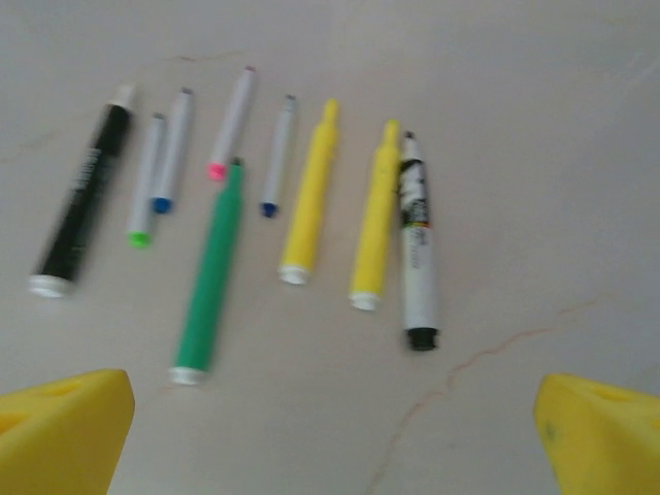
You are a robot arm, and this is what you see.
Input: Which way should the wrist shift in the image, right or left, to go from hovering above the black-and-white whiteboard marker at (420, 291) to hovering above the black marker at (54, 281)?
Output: left
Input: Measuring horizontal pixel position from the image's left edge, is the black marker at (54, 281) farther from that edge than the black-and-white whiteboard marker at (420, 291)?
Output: no
